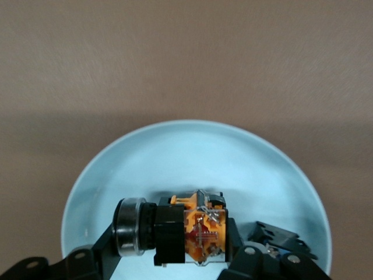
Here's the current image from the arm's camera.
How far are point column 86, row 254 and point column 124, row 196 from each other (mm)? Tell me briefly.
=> Close to 60mm.
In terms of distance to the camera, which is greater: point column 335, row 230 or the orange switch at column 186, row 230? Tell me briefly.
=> Point column 335, row 230, it's more distant.
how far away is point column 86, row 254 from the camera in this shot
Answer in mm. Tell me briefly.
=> Somewhere near 112mm.
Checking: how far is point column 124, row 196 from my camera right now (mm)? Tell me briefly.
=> Close to 169mm.
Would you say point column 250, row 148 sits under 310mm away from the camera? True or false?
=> true
